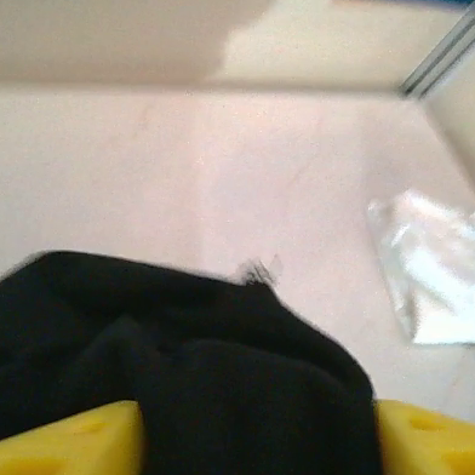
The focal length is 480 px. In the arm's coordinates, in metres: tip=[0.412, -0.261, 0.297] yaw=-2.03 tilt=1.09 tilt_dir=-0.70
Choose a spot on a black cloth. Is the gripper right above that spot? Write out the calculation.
Black cloth: pixel (262, 442)
Where the gripper would land: (255, 425)
Offset right in the image ≈ -0.001 m
Offset up in the image ≈ -0.005 m
Image right, in the arm's axes = (cos(yaw), sin(yaw)) = (cos(-2.03), sin(-2.03)) = (-0.443, -0.896)
Image up, in the arm's axes = (-sin(yaw), cos(yaw)) = (0.896, -0.443)
Move = offset right × image right + offset up × image up = -0.001 × (-0.443, -0.896) + (-0.005) × (0.896, -0.443) = (-0.004, 0.003) m
New position = tip + move = (0.412, -0.261) + (-0.004, 0.003) = (0.408, -0.258) m
Distance to move = √((-0.004)² + 0.003²) = 0.005 m
Lined up (within 0.02 m)? 0.005 < 0.02, so yes
